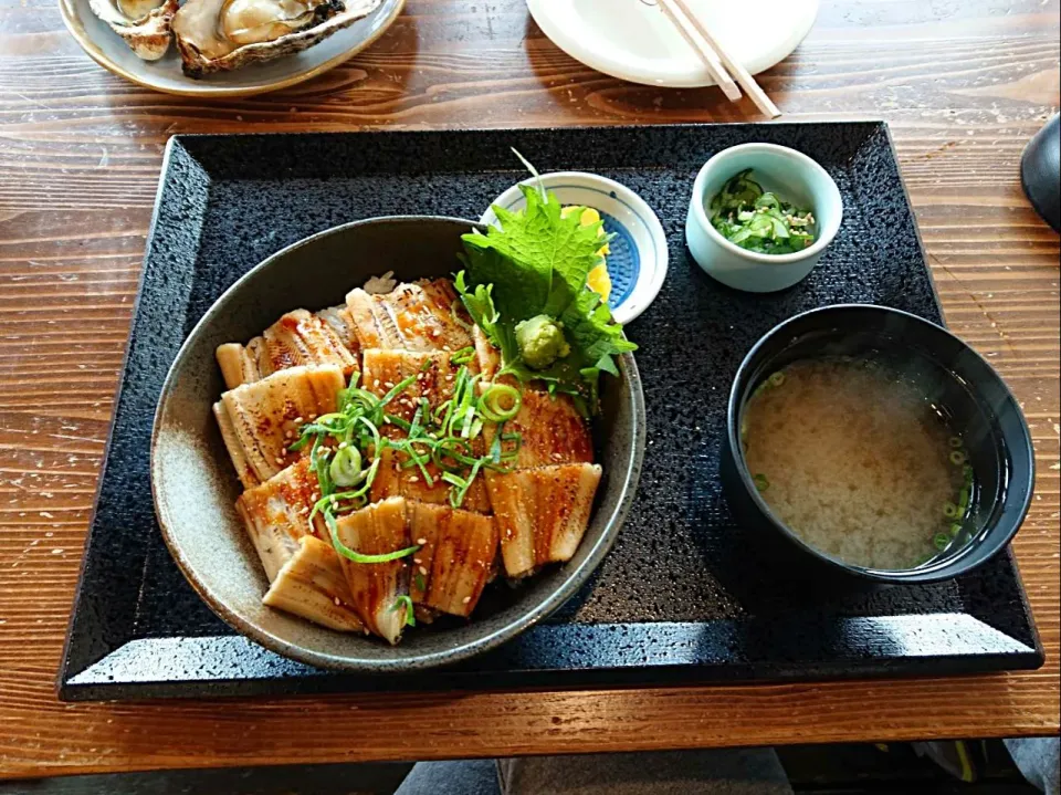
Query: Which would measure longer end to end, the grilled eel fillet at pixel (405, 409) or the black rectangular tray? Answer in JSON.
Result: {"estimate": "black rectangular tray"}
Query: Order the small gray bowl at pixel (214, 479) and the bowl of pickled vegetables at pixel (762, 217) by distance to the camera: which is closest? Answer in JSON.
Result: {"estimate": "small gray bowl"}
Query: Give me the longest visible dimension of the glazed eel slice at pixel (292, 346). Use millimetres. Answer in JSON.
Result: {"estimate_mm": 55}
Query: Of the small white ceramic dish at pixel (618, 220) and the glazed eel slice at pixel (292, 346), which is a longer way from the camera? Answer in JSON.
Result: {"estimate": "small white ceramic dish"}
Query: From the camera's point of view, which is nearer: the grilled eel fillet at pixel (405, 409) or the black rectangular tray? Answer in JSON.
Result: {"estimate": "grilled eel fillet"}
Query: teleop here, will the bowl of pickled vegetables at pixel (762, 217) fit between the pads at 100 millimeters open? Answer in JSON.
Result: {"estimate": true}
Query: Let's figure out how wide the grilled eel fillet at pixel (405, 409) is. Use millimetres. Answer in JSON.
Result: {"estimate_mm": 38}
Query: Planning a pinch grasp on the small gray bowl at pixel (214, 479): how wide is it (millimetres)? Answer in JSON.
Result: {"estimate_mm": 174}
